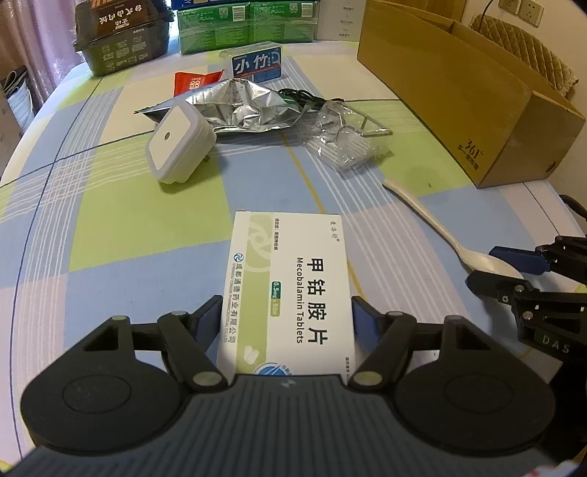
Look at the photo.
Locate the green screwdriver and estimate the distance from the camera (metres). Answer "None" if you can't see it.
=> None
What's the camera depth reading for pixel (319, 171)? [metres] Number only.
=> 0.230
